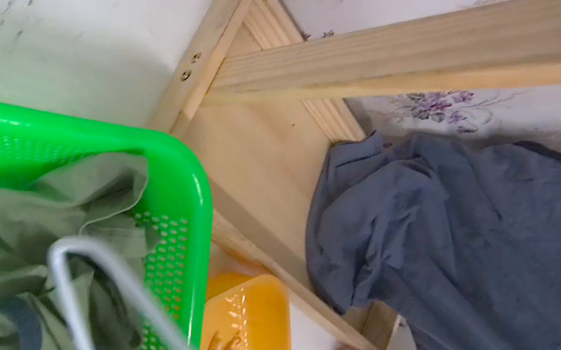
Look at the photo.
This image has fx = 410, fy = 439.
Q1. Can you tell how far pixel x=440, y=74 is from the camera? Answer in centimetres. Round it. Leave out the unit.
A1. 27

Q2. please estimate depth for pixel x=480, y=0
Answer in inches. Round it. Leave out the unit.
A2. 20

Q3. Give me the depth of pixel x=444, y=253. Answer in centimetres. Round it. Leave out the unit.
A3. 63

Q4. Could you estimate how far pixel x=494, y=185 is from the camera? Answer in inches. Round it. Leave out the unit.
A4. 24

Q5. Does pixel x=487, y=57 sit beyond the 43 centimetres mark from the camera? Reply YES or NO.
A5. NO

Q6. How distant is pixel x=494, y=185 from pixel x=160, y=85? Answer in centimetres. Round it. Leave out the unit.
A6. 45

